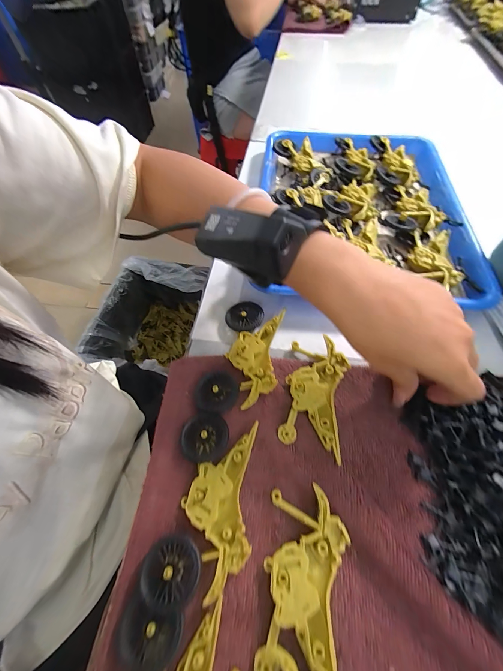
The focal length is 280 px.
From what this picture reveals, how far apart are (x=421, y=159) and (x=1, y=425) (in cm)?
59.7

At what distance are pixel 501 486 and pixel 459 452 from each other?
29 mm

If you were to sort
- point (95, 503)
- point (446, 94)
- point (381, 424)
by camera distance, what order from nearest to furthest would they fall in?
1. point (381, 424)
2. point (95, 503)
3. point (446, 94)

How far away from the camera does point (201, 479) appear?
20.7 cm

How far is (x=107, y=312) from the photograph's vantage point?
2.808 ft

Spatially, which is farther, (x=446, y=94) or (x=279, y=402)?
(x=446, y=94)

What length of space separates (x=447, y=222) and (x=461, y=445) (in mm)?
259

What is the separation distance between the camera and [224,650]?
0.166 metres

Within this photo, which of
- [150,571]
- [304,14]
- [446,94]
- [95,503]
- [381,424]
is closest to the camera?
[150,571]

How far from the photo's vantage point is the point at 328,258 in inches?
7.41

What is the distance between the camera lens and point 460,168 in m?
0.919

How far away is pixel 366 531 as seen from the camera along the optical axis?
18.8cm

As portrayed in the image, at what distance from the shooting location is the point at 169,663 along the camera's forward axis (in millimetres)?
161

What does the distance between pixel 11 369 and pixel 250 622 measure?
8.80 inches

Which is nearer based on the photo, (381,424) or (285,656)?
(285,656)

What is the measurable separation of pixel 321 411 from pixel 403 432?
70mm

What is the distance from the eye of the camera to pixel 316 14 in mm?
823

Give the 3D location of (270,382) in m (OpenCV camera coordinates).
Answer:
(0.016, 0.040, 0.240)

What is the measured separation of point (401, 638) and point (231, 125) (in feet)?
4.259

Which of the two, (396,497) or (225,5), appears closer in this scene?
(396,497)

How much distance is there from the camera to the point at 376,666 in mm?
163

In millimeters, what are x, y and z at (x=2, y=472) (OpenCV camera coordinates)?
(-178, 98, 202)

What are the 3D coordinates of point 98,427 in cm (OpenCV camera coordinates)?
(-14.6, 8.8, 26.9)
